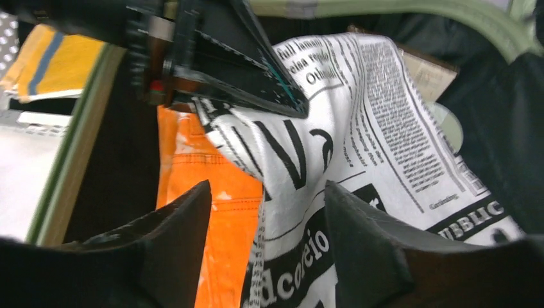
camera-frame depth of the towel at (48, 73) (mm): 314
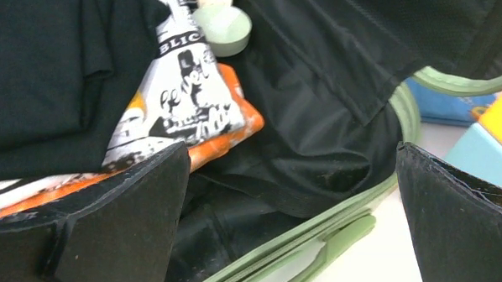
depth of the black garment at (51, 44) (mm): 281
